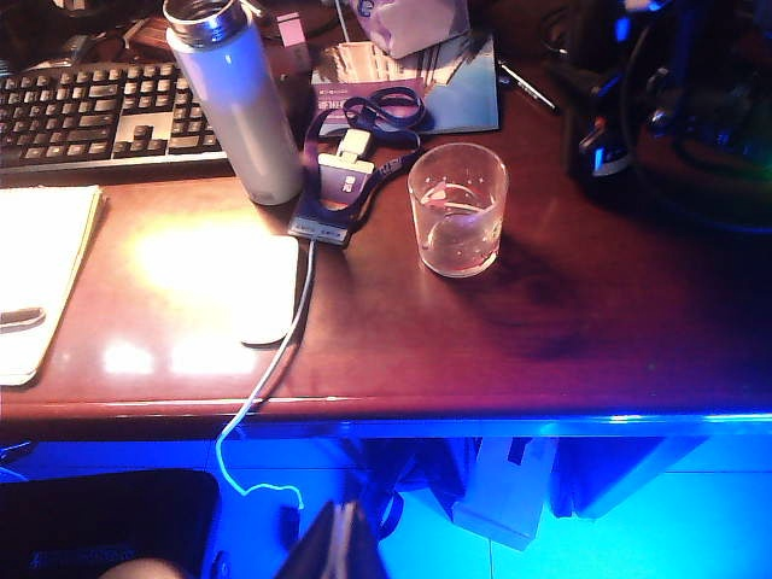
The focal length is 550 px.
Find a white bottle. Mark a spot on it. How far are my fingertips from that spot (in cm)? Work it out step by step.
Where the fingertips would meet: at (342, 510), depth ≈ 9.5 cm
White bottle: at (212, 36), depth ≈ 40.8 cm
Forward = object depth - fingertip depth = 40.8 - 9.5 = 31.3 cm
Right of the fingertips ≈ -12.7 cm
Down from the fingertips ≈ -22.6 cm
Distance = √(forward² + right² + down²) = √(31.3² + (-12.7)² + (-22.6)²) = 40.6 cm
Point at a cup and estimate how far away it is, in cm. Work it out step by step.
Position in the image: (460, 181)
Opposite edges: (458, 142), (458, 276)
Size in the image = 276 - 142 = 134 px
Actual size ≈ 11.5 cm
Depth = focal length × actual size / size in the image = 550 × 11.5 / 134 = 47.2 cm
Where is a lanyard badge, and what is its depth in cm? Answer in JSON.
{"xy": [341, 181], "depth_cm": 55.6}
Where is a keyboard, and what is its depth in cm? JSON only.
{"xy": [100, 115], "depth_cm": 61.0}
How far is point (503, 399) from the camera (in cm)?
43.3
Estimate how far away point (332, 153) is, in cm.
58.4
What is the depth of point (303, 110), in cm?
60.7
